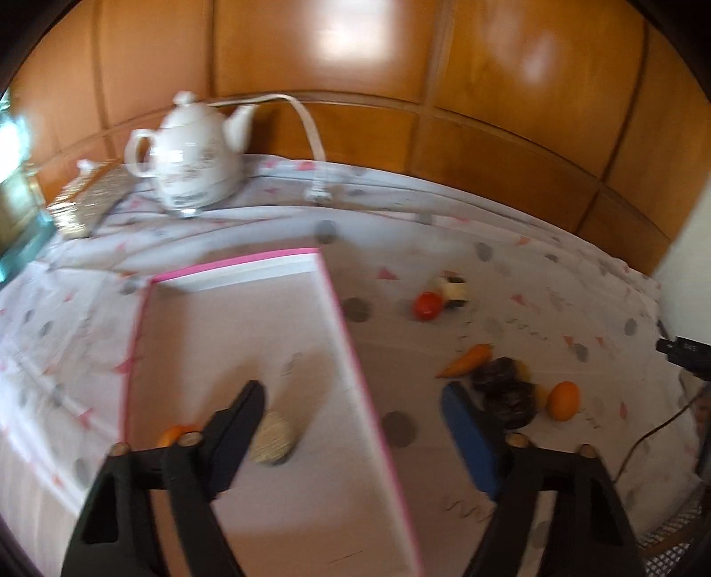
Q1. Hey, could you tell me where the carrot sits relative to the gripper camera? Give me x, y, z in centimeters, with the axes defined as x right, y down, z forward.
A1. (11.6, 4.3, 23.3)

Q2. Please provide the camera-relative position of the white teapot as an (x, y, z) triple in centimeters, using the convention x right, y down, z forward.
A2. (-21.9, -23.1, 29.2)

